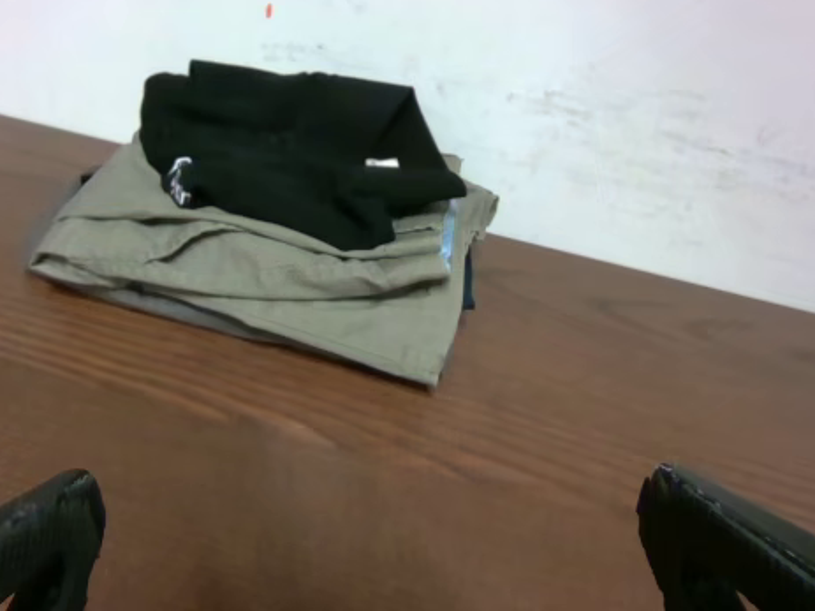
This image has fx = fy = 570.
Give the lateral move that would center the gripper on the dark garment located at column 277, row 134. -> 7.8 cm left, approximately.
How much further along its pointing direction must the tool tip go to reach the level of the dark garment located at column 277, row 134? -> Estimated 39.9 cm.
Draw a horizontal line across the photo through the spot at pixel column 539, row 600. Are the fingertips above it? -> Yes.
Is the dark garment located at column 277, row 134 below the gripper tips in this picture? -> No.
